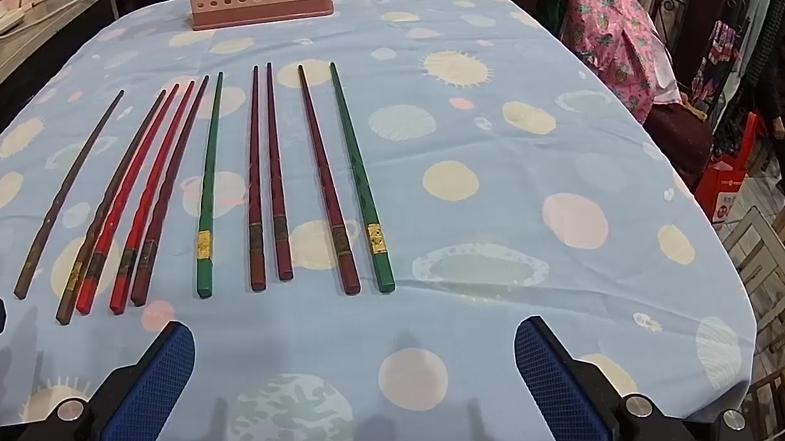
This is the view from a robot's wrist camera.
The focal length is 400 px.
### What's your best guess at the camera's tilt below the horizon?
48°

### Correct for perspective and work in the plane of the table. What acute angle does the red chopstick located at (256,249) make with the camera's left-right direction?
76°

